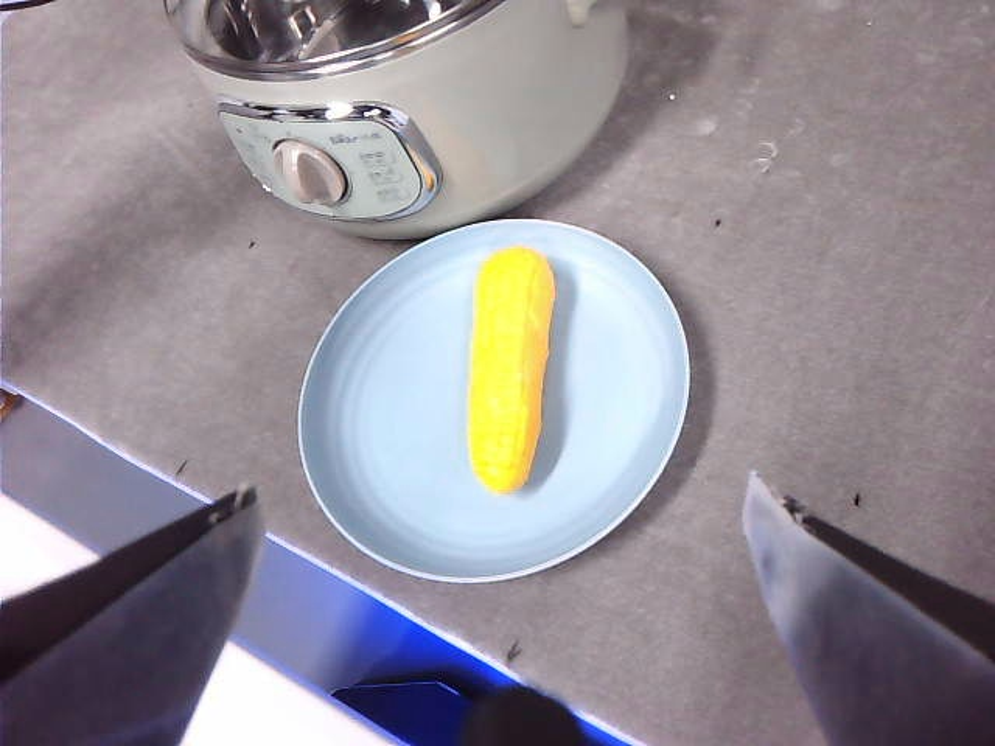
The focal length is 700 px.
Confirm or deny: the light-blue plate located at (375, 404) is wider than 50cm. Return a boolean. False
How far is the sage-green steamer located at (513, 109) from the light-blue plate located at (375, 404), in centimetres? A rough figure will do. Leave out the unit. 17
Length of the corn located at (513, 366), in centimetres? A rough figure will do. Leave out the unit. 13
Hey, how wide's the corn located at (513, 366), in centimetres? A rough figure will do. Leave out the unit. 4
